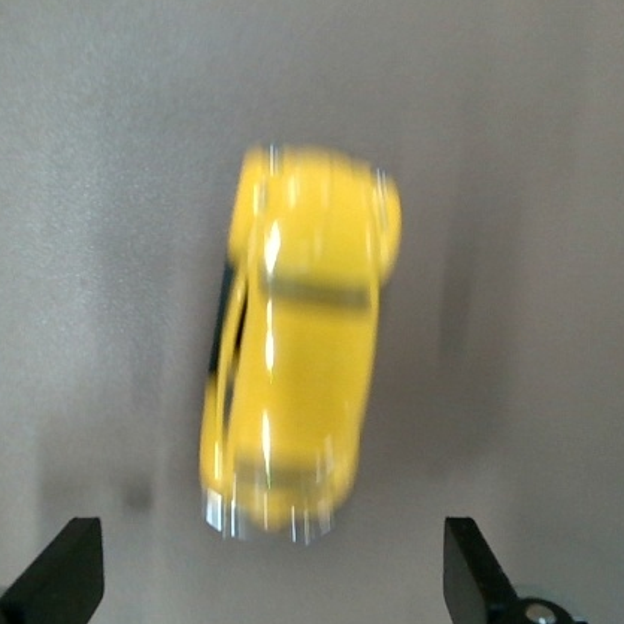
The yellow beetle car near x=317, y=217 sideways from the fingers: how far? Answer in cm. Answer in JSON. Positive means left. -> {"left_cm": -1.2}
